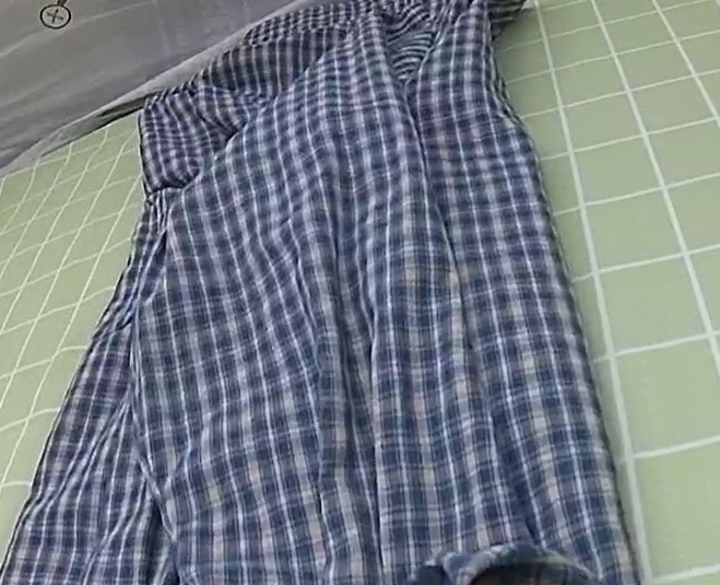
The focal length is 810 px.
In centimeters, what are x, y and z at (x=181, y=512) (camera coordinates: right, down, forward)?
(-6.0, 7.1, 25.9)

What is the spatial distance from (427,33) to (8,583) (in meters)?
0.37

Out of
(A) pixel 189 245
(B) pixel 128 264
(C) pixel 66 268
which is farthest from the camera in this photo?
(C) pixel 66 268

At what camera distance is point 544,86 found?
447 mm

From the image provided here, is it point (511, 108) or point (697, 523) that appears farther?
point (511, 108)

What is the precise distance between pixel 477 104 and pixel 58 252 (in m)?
0.32

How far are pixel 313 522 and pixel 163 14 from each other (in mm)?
539

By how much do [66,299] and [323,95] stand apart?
218mm

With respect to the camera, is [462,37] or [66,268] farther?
[66,268]

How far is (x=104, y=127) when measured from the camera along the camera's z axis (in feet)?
2.31

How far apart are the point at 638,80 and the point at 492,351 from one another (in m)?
0.22

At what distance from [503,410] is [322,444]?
6.0cm

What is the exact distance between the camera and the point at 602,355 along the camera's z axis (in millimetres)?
291

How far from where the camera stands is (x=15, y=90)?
69.9 cm

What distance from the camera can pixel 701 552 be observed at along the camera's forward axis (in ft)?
0.72

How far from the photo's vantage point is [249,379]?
30.8cm

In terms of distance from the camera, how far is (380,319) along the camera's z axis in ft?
0.95

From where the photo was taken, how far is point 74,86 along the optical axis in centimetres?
70.1

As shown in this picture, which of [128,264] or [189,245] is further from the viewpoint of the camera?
[128,264]

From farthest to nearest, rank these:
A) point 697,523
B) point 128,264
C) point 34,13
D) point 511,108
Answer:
point 34,13, point 128,264, point 511,108, point 697,523

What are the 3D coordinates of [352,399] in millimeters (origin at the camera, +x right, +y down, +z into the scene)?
(-3, 37, 279)

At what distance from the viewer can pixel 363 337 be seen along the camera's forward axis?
0.30 metres

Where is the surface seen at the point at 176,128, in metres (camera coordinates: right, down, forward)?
(-0.127, -0.114, 0.546)
